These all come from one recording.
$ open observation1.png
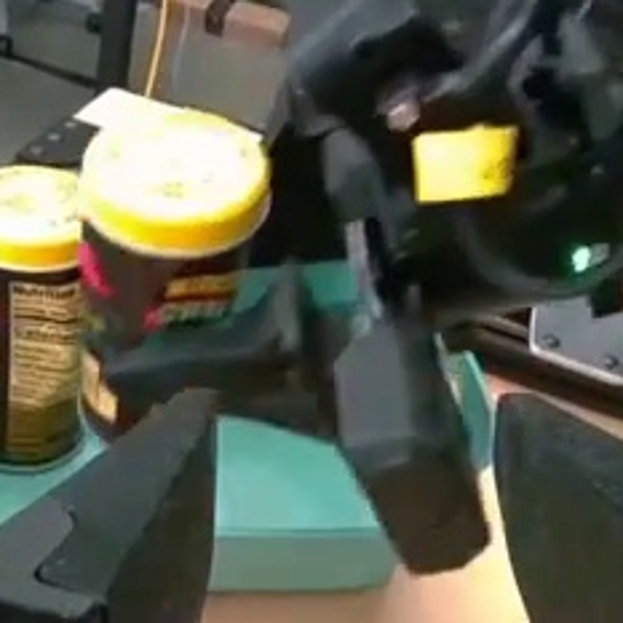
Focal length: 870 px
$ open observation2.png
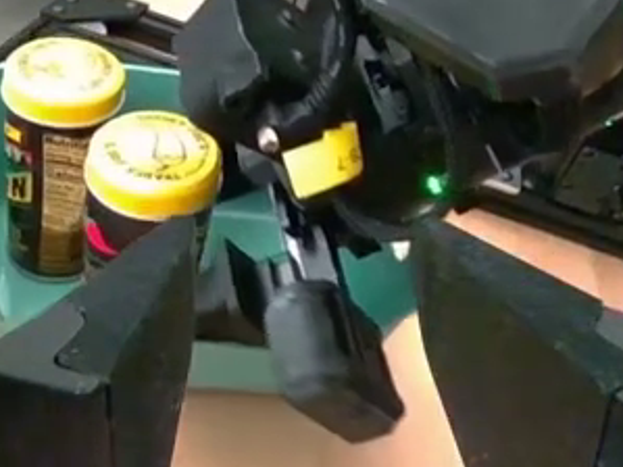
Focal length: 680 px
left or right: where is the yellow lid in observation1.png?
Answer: left
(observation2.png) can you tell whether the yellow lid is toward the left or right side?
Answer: left
